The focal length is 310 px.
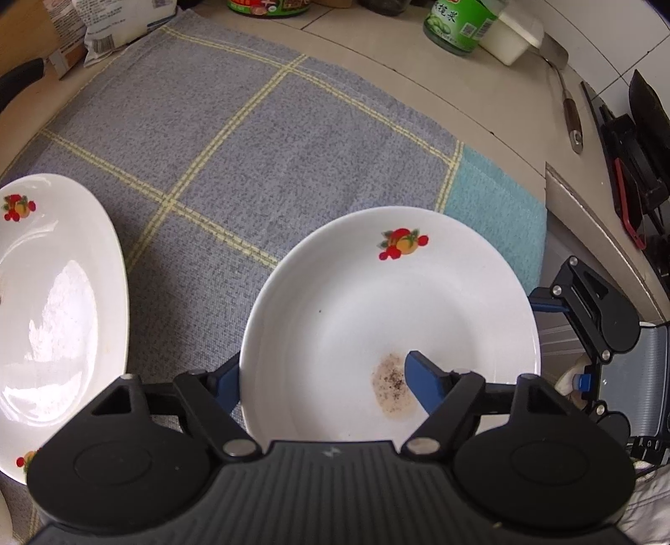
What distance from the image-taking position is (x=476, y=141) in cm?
24.7

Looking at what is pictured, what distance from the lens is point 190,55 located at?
196mm

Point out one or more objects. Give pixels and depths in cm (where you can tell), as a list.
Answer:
- white plate [418, 293]: 17.4 cm
- checked cloth [235, 138]: 18.7 cm
- spatula [569, 105]: 32.0 cm
- stove [640, 167]

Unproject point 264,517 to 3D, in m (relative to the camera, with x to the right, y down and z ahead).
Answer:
(-0.011, 0.040, 0.041)

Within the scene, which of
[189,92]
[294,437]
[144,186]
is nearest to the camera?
[294,437]

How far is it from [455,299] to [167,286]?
16.7 centimetres

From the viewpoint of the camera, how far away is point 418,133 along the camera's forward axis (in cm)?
22.3

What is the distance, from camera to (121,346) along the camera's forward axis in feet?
0.375

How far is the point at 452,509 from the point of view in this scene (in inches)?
1.60

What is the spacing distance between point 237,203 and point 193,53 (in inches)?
6.49

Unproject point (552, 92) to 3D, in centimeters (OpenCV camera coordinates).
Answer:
(36.7, -31.6, 34.7)

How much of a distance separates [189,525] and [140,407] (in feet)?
0.147

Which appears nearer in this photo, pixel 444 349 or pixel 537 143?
pixel 444 349

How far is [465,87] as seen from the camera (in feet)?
0.884

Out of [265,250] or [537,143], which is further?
[537,143]

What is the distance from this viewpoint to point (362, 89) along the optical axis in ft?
0.724

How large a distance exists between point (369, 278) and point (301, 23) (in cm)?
27.9

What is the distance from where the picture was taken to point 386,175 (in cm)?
20.7
